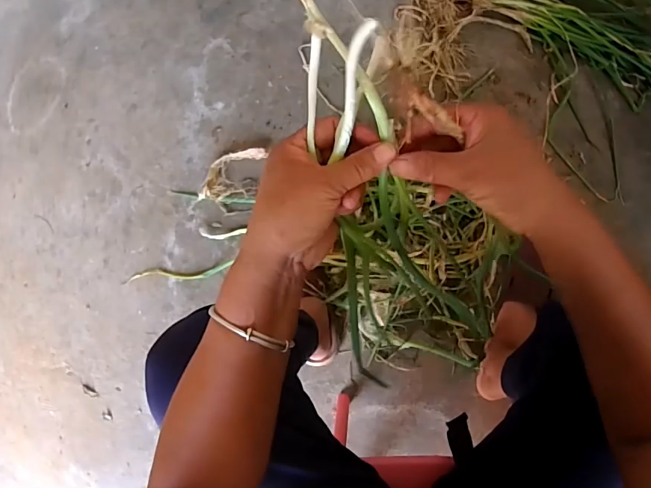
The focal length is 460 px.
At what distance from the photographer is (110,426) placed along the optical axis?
0.92 meters

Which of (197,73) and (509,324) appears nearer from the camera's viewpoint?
(509,324)

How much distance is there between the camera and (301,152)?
0.31 m

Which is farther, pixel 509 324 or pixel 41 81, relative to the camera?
pixel 41 81

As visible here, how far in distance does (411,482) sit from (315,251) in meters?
0.39

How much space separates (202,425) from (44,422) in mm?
969

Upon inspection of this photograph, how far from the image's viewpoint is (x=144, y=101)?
2.952 ft

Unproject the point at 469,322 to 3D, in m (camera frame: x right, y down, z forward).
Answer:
(0.258, 0.134, 0.785)

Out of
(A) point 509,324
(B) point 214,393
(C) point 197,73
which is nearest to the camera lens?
(B) point 214,393

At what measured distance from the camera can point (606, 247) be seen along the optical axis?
261mm

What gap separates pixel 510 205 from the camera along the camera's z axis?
27.5 centimetres

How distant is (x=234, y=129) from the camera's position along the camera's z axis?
855 mm

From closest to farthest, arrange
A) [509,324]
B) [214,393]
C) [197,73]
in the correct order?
1. [214,393]
2. [509,324]
3. [197,73]

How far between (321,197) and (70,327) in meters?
0.90

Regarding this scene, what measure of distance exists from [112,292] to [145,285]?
3.74 inches

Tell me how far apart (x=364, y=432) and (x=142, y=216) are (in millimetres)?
622

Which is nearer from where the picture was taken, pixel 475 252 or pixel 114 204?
pixel 475 252

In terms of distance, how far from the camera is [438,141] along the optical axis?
326 millimetres

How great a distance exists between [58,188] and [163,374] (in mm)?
791

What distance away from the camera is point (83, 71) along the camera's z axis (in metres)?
0.94

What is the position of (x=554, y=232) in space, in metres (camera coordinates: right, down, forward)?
(0.145, -0.011, 0.266)

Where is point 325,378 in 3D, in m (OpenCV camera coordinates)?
(0.002, 0.249, 0.829)

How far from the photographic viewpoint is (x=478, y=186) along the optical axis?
11.15 inches
